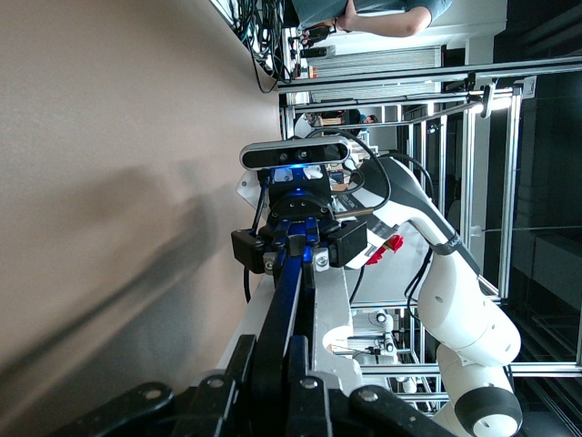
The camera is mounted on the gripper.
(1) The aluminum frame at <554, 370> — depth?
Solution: about 145.4 centimeters
